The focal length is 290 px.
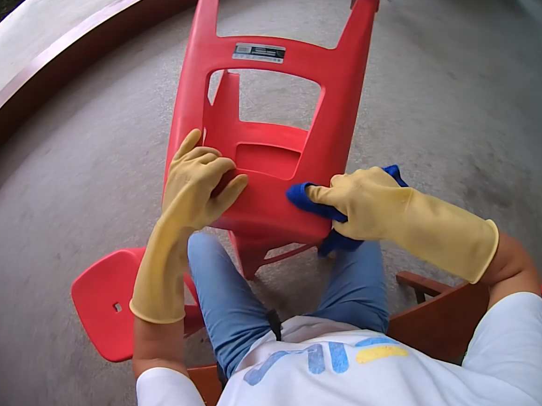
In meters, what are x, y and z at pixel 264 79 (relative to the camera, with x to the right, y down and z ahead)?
(-0.038, -0.672, 1.458)

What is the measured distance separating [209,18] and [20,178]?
68.29 inches

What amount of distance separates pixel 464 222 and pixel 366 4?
431mm

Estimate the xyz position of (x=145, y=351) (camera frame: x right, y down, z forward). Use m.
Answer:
(-0.168, 0.200, 0.319)

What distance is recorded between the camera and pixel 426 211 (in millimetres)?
313

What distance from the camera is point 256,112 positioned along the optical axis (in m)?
1.373

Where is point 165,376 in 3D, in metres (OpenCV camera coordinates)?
(-0.128, 0.211, 0.283)

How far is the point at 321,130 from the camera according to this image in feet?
1.319

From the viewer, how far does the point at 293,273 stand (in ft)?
3.831

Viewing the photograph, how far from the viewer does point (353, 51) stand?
0.418 meters

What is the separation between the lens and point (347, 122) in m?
0.426

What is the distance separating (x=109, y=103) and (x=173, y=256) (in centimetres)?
151.4

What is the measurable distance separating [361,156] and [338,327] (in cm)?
97.4

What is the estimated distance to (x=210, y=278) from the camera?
652mm

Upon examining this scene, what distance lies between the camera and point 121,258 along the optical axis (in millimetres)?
688

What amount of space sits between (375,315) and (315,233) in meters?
0.308

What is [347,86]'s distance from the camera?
413 millimetres

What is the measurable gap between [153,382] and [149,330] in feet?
0.238
